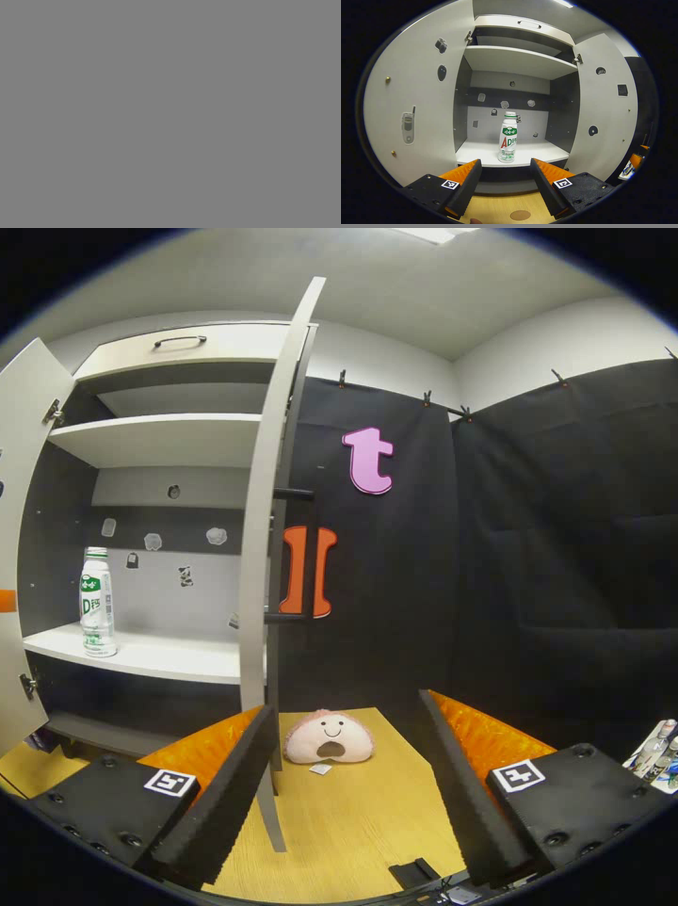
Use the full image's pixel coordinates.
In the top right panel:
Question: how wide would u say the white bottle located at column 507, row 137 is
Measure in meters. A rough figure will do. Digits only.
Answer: 0.05

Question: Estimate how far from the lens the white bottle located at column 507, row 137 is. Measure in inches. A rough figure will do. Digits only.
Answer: 12

